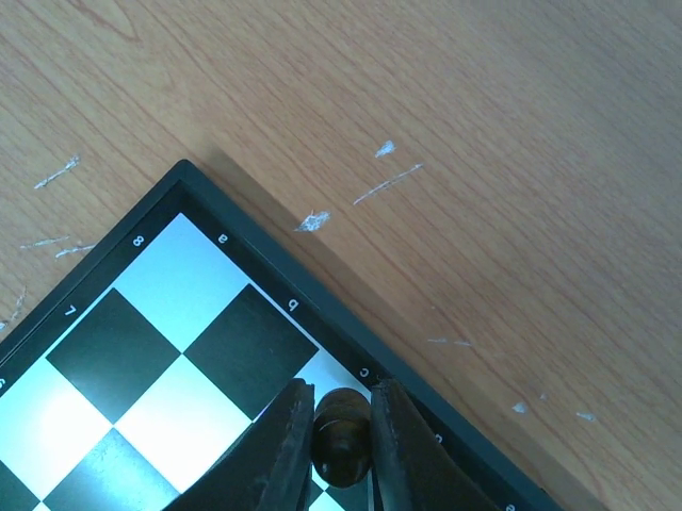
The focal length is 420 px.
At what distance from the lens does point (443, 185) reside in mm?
155

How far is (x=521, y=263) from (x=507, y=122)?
0.175ft

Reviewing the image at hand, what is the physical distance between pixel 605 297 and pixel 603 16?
10.9 centimetres

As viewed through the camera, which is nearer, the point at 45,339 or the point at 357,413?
the point at 357,413

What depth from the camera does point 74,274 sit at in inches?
5.38

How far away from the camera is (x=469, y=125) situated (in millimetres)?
157

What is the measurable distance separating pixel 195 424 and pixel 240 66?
129 mm

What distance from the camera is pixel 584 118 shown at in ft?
0.517

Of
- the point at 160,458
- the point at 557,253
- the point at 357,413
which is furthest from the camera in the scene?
the point at 557,253

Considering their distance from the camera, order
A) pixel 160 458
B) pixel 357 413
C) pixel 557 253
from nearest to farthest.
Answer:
pixel 357 413 < pixel 160 458 < pixel 557 253

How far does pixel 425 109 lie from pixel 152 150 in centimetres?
10.4

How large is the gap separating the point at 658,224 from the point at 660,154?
0.087ft

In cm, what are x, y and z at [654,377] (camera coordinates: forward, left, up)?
(15.1, -11.5, -4.5)

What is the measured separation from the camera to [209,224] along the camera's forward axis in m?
0.137

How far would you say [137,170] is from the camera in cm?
15.5

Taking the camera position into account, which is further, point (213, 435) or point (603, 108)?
point (603, 108)

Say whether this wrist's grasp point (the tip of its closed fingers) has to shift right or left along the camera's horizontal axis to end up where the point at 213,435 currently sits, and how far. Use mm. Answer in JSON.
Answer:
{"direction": "left", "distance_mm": 42}

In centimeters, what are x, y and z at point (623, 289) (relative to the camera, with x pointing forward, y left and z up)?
(15.3, -10.5, -1.3)

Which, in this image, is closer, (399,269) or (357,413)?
(357,413)

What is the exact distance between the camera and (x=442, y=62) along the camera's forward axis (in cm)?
15.8

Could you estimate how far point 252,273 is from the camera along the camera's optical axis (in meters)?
0.136

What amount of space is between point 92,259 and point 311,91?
0.320ft

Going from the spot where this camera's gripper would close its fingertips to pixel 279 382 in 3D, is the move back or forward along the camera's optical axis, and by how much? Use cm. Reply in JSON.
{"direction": "forward", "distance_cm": 3.9}

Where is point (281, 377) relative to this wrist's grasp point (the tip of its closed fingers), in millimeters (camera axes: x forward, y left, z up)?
(39, 20, -6)

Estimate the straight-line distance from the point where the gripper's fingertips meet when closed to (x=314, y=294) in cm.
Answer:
4.7

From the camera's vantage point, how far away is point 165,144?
0.156 meters

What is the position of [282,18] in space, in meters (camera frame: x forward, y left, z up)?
(0.159, 0.023, 0.091)
